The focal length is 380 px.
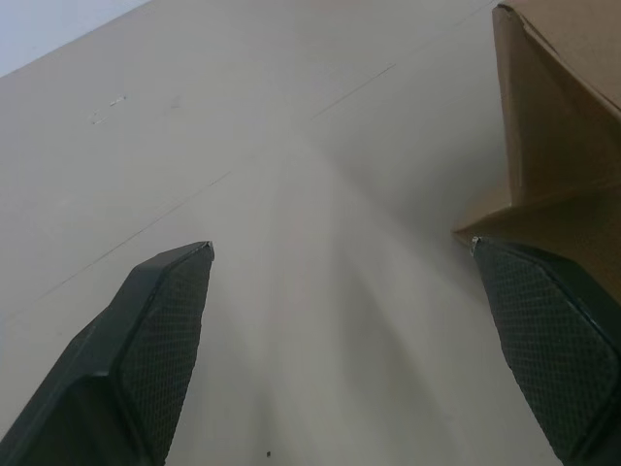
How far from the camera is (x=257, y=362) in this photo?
141 mm

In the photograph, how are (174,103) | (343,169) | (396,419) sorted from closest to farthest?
1. (396,419)
2. (343,169)
3. (174,103)

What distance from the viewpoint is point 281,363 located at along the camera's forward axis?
0.140 metres

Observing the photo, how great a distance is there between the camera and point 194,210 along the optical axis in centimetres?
21.2

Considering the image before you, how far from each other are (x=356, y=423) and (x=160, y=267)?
0.084 m

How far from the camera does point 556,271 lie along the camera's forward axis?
2.77 inches

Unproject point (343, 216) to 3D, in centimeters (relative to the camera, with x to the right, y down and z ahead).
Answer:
(1.5, -0.8, 18.1)

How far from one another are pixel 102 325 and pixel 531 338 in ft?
0.255

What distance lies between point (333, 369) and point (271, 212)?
88mm

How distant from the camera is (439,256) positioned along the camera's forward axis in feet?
0.504

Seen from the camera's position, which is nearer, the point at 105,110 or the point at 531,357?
the point at 531,357

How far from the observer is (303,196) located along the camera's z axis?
19.6 centimetres

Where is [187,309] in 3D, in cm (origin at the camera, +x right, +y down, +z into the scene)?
(-2.5, 1.6, 8.0)

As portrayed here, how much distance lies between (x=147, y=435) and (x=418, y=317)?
0.100m

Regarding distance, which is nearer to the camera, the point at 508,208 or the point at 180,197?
the point at 508,208

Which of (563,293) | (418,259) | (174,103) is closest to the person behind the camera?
(563,293)

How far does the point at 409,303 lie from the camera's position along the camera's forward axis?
14.4 cm

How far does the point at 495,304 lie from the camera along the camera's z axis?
0.297ft

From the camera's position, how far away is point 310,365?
0.137 m

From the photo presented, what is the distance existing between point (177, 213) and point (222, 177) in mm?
33

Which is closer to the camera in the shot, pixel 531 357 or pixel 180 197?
pixel 531 357

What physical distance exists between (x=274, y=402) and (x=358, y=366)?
0.031m

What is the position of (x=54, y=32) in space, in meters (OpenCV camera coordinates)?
(-0.291, -0.230, 0.440)
